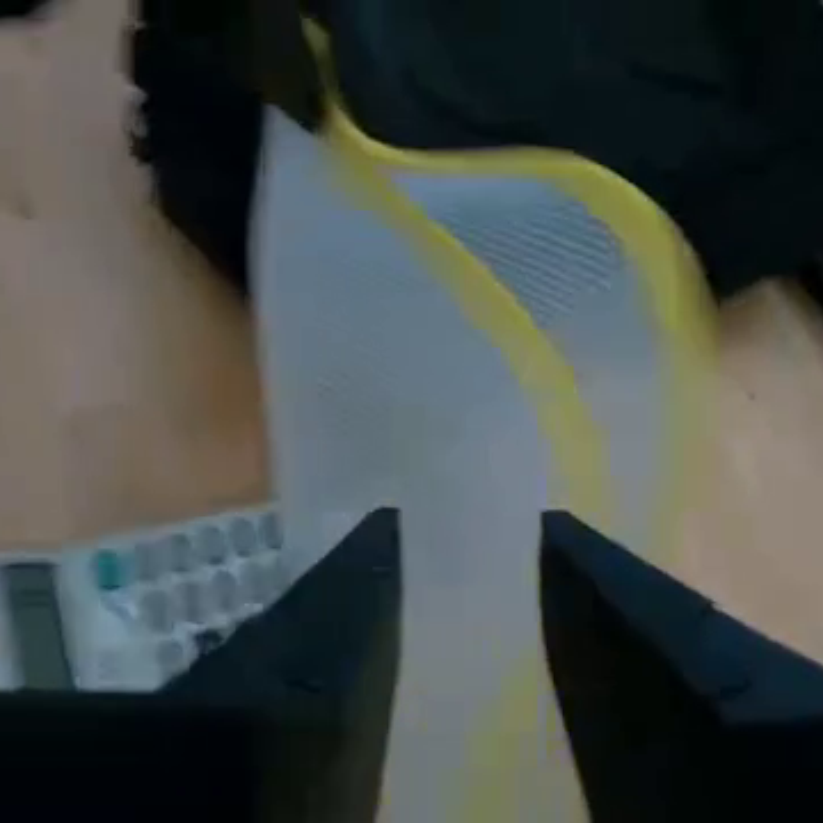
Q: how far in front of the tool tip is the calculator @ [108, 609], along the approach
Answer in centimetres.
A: 17.5 cm
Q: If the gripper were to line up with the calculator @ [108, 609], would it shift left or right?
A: left
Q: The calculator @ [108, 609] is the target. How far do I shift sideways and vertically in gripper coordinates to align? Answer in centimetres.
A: 13.5 cm left, 13.6 cm down
